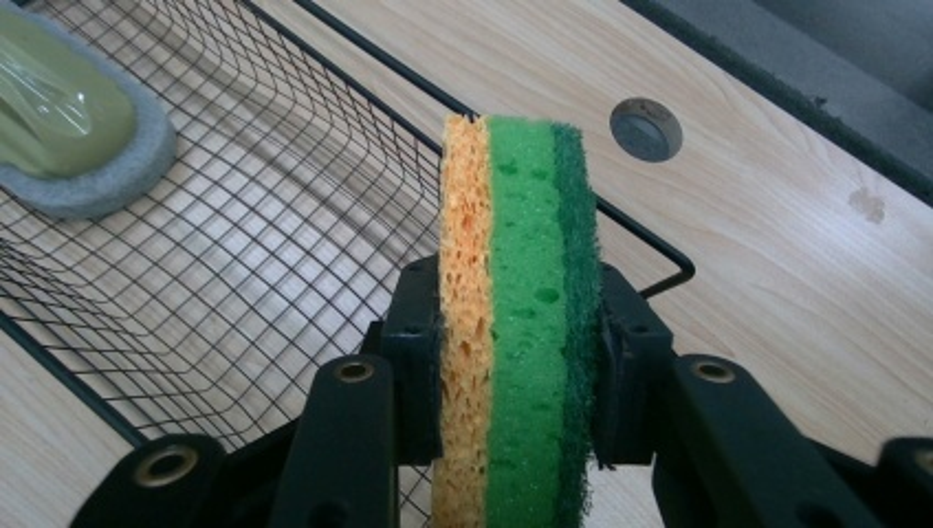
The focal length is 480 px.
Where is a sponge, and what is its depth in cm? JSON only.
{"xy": [520, 254], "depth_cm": 8.0}
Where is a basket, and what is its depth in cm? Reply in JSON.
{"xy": [183, 302], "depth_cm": 23.2}
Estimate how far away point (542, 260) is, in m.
0.080
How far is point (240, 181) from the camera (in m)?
0.259
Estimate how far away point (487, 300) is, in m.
0.079
